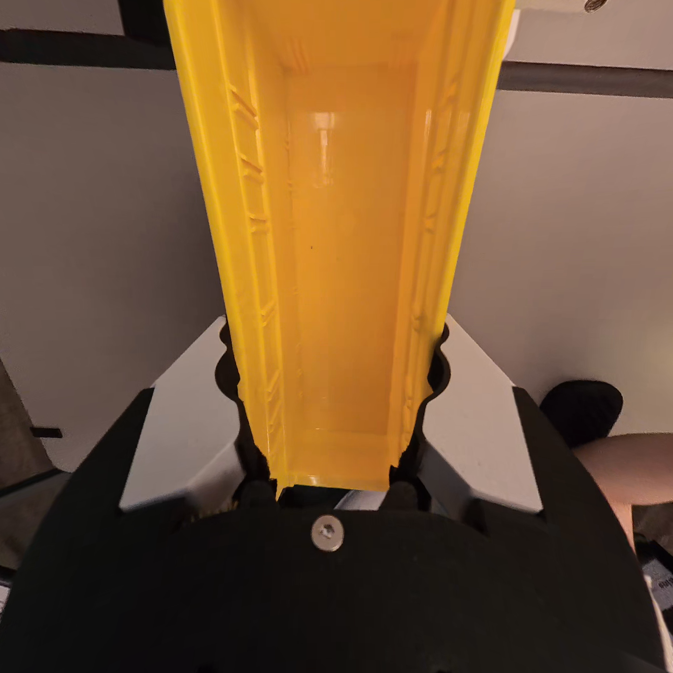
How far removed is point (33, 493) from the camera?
3.603 ft

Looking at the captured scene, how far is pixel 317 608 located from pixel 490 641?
2.4 cm

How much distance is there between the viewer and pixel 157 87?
0.30 m

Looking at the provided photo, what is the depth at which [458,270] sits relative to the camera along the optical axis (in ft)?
1.26

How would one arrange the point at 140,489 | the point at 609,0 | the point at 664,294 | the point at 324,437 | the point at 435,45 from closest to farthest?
the point at 140,489, the point at 435,45, the point at 324,437, the point at 609,0, the point at 664,294

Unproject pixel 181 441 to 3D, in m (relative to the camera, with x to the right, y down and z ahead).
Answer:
(-0.039, 0.026, 0.071)

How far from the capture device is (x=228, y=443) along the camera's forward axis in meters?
0.07

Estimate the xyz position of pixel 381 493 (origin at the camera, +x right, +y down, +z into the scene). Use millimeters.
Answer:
(101, 352, 636)

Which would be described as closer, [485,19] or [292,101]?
[485,19]

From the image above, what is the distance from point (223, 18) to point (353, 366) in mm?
197

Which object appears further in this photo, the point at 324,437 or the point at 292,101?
the point at 324,437

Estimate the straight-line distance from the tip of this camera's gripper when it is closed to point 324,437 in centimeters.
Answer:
14.1

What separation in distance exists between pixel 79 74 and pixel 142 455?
0.43m

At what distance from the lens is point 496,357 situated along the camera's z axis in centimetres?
43.9

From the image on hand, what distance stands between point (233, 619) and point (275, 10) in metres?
0.21

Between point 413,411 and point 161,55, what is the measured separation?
41.8 cm

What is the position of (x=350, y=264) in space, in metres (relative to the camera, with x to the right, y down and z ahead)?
(0.010, -0.051, 0.199)

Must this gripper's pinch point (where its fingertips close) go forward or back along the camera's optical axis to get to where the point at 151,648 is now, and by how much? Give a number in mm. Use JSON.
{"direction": "back", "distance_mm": 114}

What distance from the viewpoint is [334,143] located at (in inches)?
6.80

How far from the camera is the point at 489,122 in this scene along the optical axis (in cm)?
32.0

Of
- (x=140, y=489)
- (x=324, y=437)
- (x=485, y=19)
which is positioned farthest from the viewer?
(x=324, y=437)

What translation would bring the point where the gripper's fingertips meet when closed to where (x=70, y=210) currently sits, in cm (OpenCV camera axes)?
(-32.1, -13.7, 18.8)

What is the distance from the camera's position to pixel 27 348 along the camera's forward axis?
1.344ft

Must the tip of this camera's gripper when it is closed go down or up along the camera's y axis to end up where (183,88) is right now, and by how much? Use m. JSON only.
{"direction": "up", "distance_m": 0.066}

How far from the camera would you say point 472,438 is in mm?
71

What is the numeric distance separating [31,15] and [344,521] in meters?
0.51

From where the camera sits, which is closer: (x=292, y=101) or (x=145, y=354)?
(x=292, y=101)
